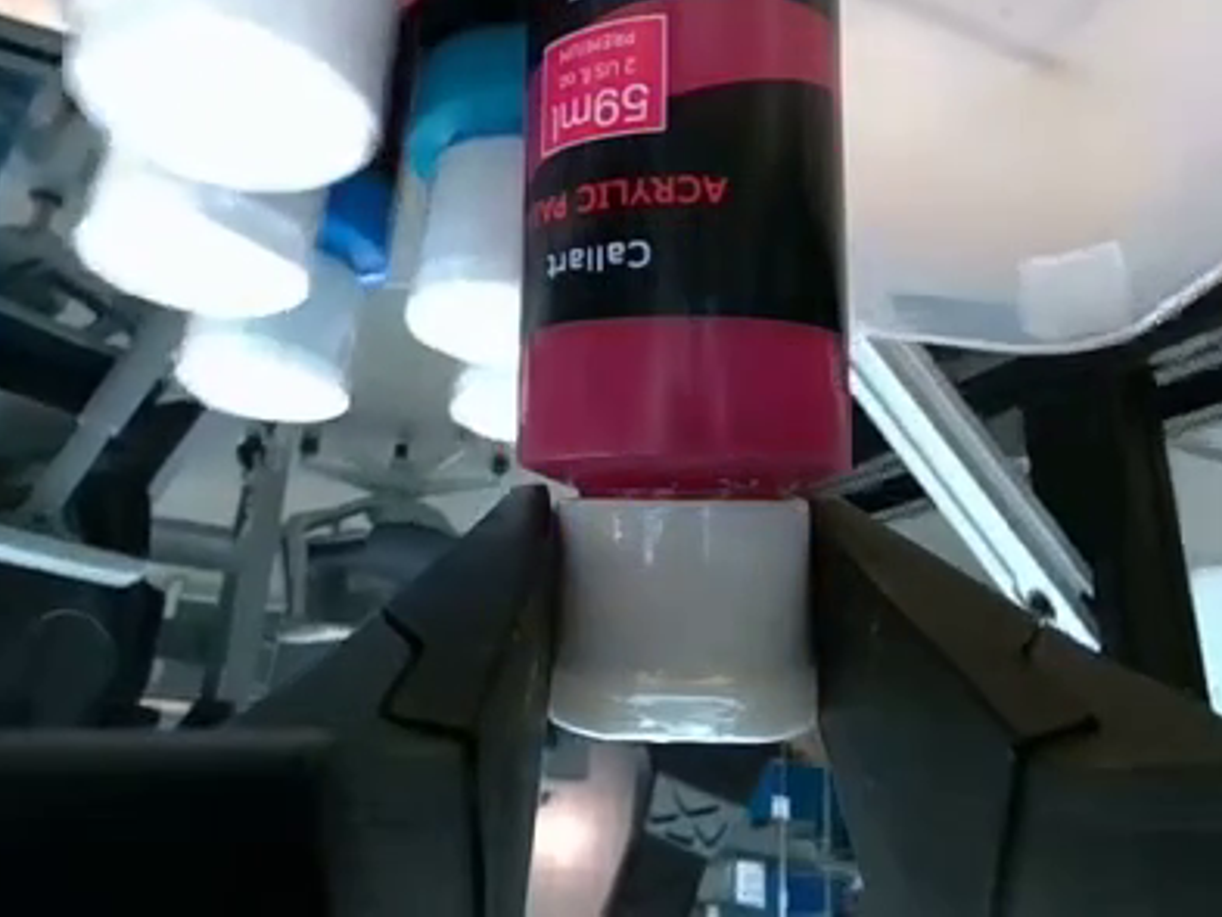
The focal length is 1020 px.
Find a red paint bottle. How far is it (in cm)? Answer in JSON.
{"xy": [676, 141], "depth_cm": 9.5}
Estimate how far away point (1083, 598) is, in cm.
32.4
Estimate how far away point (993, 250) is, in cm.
30.0
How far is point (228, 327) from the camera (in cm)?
13.4
